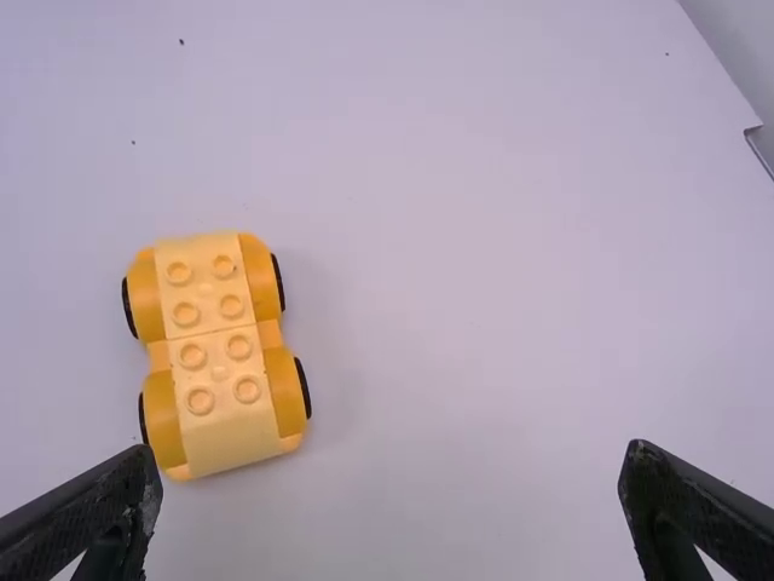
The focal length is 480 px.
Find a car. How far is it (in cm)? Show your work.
Pixel: (218, 351)
Endpoints: (182, 239), (238, 466)
Span in the image = sqrt((238 - 182)^2 + (466 - 239)^2) = 234 px
Real span ≈ 8.7 cm
Depth = focal length * real span / span in the image = 480 * 8.7 / 234 = 17.8 cm
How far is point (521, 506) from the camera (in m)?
0.21
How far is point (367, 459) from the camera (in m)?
0.21
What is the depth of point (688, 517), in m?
0.07
